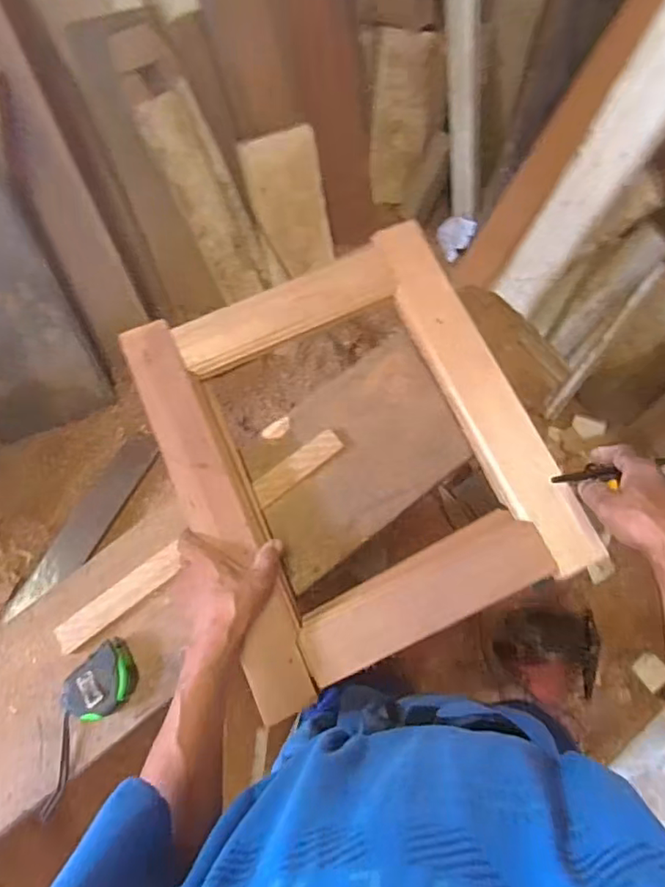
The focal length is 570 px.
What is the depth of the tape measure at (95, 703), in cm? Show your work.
Edge pixels: (137, 667), (40, 812)
True span ≈ 20.2 cm
Apparent span = √((137 - 40)² + (812 - 667)²) = 174 px
Distance = focal length × true span / apparent span = 570 × 20.2 / 174 = 66.2 cm
